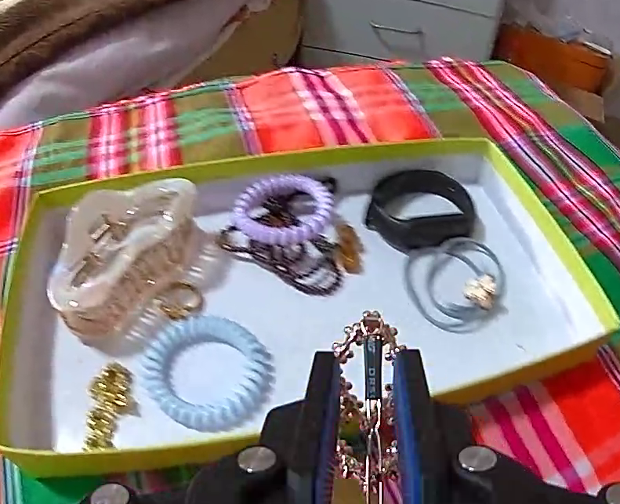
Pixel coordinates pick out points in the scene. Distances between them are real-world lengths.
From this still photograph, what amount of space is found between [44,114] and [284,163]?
34.4cm

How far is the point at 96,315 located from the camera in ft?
0.668

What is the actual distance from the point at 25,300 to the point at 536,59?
1.154 meters

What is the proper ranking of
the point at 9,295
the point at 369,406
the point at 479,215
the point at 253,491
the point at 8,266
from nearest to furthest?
the point at 253,491 < the point at 369,406 < the point at 9,295 < the point at 8,266 < the point at 479,215

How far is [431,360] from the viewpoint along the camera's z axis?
0.710 feet

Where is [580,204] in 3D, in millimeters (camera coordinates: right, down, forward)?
(188, -32, 297)

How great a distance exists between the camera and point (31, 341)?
20.3 cm

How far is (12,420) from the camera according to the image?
0.542 ft

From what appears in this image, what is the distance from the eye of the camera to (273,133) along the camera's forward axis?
1.044ft

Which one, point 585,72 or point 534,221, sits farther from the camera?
point 585,72

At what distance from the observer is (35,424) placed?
0.180 metres

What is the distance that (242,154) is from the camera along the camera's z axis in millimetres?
303

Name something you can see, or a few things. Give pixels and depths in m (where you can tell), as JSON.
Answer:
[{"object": "yellow-green tray", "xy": [528, 353]}, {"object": "gold beaded hair clip", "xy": [372, 400], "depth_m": 0.121}, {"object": "black band", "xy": [423, 208]}, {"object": "blue coil tie", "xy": [205, 368]}, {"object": "purple coil tie", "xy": [286, 208]}]

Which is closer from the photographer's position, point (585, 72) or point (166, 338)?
point (166, 338)

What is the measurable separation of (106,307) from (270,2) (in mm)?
791

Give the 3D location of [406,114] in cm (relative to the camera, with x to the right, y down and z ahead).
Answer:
(7.1, -10.3, 34.7)

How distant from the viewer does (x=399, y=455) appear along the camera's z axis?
8.9 cm

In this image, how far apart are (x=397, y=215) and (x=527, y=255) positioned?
0.081m
